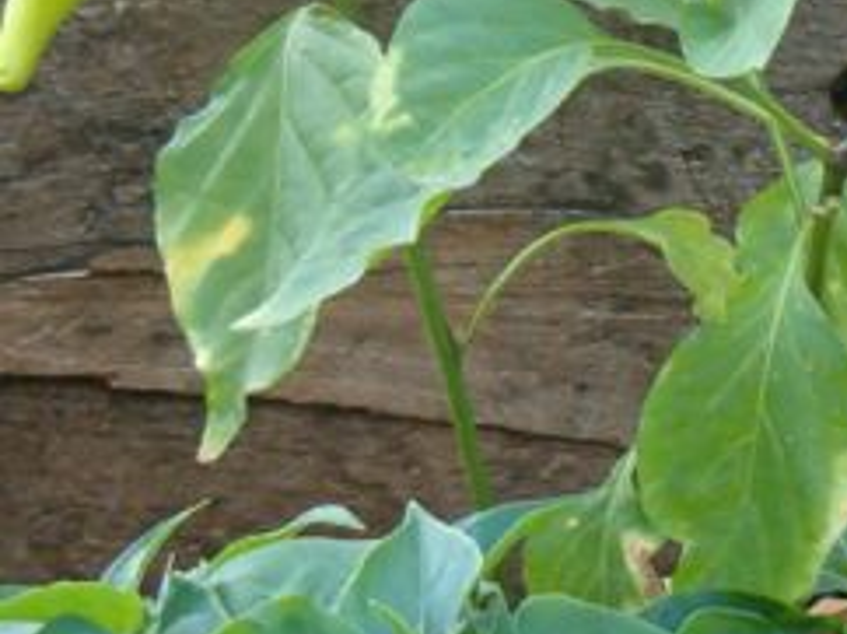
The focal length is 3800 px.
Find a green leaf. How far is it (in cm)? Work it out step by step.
Location: (274, 204)
Endpoints: (201, 457), (327, 12)
Size in the image = √((327 − 201)² + (457 − 12)²) = 462 px
Actual size ≈ 12.9 cm
Distance from the camera = focal length × actual size ÷ size in the image = 3800 × 12.9 ÷ 462 = 106.1 cm
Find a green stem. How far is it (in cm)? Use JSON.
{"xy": [348, 5], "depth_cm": 112.2}
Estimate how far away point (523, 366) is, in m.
1.384
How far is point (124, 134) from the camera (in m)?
1.335
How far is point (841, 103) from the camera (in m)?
1.350
